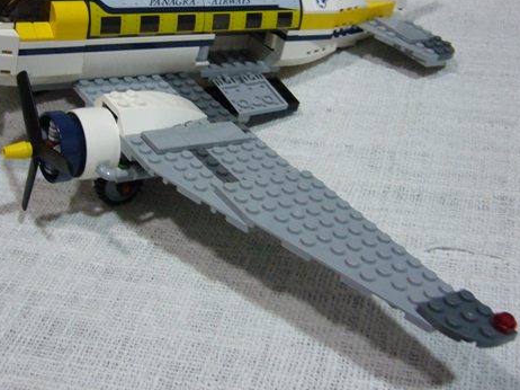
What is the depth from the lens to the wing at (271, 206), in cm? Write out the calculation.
Opposite edges: (112, 78), (452, 337)
True size across the line of sight ≈ 17.4 cm
Size in the image = √((452 − 112)² + (337 − 78)²) = 427 px
Focal length ≈ 730 px
Distance = focal length × true size ÷ size in the image = 730 × 17.4 ÷ 427 = 29.7 cm
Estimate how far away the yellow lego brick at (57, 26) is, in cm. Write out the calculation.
Opposite edges: (15, 24), (89, 22)
True size across the line of sight ≈ 3.4 cm
Size in the image = √((89 − 15)² + (24 − 22)²) = 74 px
Distance = focal length × true size ÷ size in the image = 730 × 3.4 ÷ 74 = 33.5 cm
